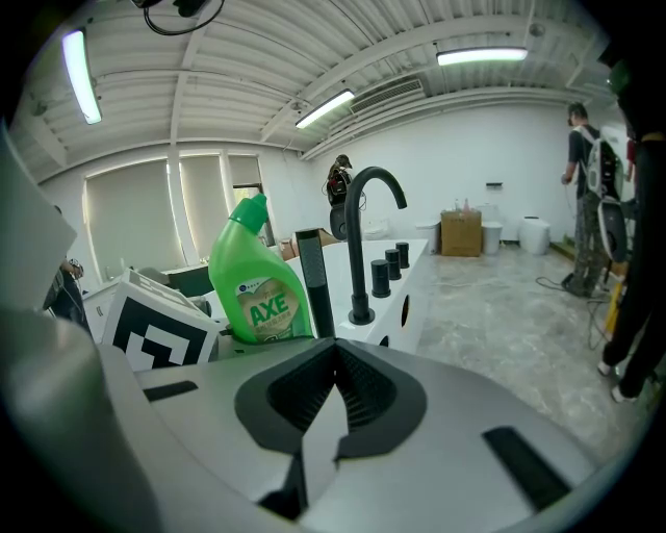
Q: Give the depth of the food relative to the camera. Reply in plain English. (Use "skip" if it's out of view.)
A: skip
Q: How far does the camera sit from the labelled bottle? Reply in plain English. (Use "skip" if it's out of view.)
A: Maybe 13 centimetres.
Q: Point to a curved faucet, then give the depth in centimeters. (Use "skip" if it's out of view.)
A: (356, 250), 25 centimetres
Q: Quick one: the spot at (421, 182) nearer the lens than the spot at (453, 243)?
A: No.
